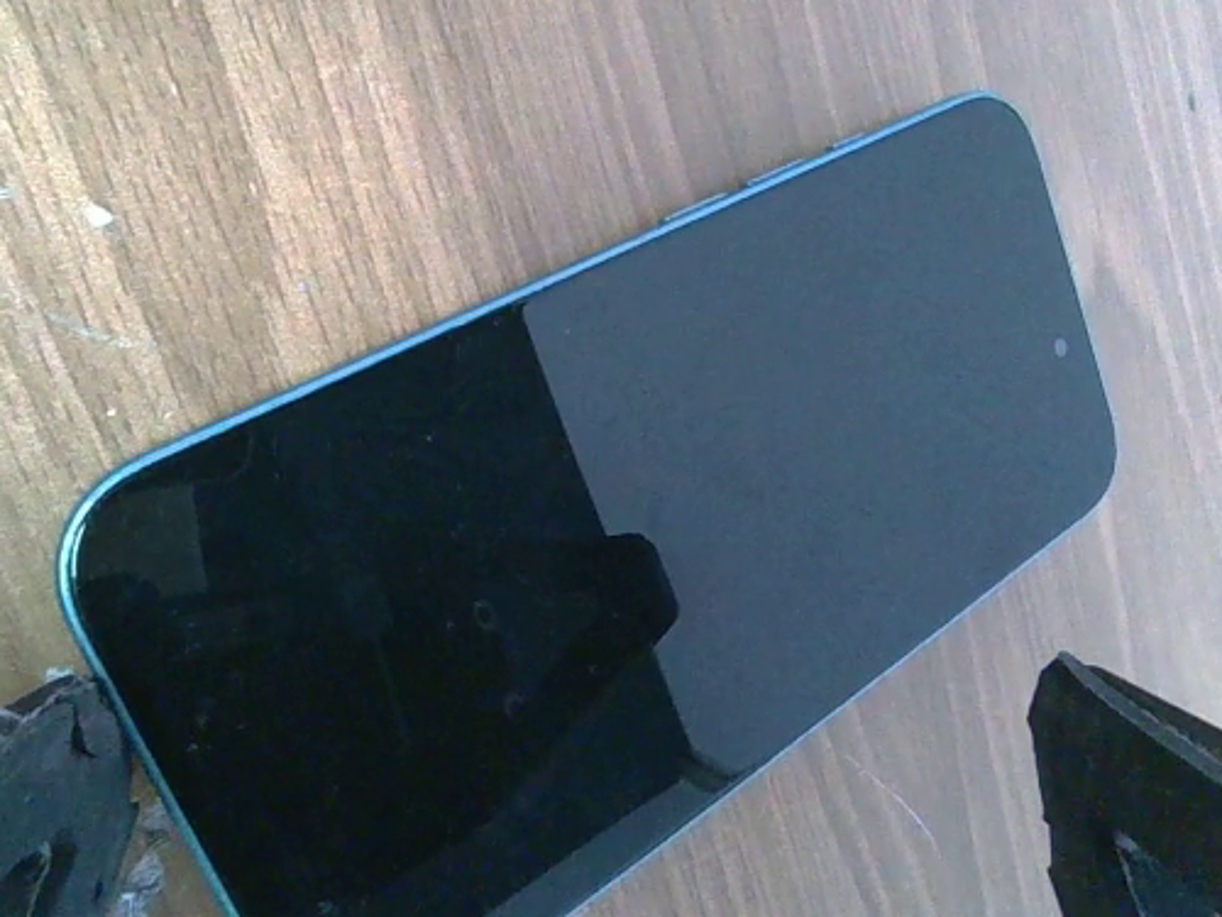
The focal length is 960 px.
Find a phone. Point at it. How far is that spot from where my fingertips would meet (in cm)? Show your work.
Where the fingertips would meet: at (580, 726), depth: about 9.6 cm
Phone: at (455, 619), depth: about 10.8 cm
Ahead = object depth - fingertip depth = 10.8 - 9.6 = 1.2 cm
Right of the fingertips: about -1.4 cm
Down from the fingertips: about -0.8 cm
Total distance = sqrt(ahead^2 + right^2 + down^2) = sqrt(1.2^2 + (-1.4)^2 + (-0.8)^2) = 2.0 cm
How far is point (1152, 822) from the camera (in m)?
0.076
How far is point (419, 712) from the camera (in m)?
0.106
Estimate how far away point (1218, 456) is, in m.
0.192
